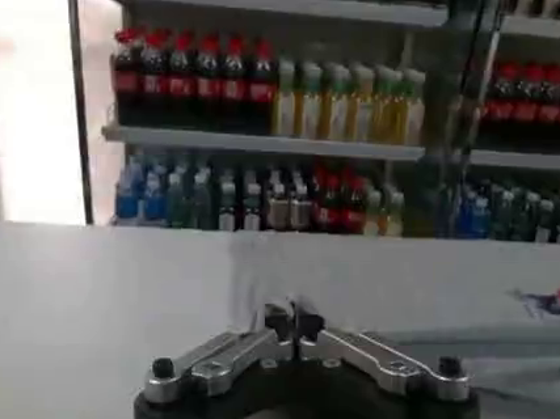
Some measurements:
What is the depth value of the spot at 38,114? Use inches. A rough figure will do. 67 inches.
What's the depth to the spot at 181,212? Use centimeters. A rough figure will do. 124 centimeters.
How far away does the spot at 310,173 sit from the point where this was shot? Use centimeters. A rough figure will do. 139 centimeters.
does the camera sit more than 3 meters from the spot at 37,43 No.
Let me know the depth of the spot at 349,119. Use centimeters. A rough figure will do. 122 centimeters.
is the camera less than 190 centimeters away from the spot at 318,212 Yes.
